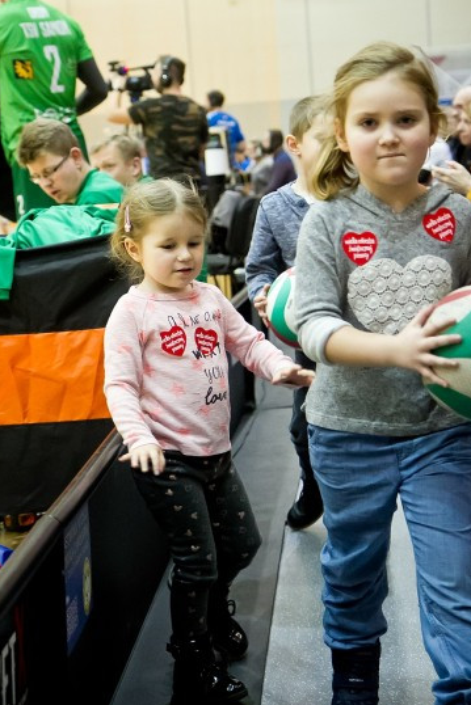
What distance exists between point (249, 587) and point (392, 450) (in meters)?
1.49

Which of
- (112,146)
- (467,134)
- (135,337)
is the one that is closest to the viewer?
(135,337)

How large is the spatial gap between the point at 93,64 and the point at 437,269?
13.7 feet

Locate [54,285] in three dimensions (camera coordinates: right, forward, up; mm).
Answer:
(-641, 3699, 239)

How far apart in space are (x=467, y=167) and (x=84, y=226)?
359 cm

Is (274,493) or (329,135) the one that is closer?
(329,135)

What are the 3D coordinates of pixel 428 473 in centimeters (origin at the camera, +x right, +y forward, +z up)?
(41, 224, -26)

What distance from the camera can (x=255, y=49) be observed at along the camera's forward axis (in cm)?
1570

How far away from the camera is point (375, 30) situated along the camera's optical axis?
15152 millimetres

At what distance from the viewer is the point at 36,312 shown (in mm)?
3712

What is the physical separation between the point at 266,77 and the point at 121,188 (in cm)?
1183

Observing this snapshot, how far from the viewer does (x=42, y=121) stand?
4414 mm

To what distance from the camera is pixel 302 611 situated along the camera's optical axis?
339cm

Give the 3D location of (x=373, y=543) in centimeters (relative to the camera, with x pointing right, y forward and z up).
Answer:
(32, 240, -44)

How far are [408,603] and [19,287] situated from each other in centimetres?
171

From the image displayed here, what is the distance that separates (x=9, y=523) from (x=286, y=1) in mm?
12725

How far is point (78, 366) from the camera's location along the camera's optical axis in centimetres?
373

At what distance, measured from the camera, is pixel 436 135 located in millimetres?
2288

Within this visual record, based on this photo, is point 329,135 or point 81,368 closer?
point 329,135

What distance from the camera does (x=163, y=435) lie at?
2702mm

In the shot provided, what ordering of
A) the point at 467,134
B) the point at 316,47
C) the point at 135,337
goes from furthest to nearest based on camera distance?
the point at 316,47 > the point at 467,134 > the point at 135,337

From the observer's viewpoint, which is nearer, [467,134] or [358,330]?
[358,330]

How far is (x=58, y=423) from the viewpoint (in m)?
3.77
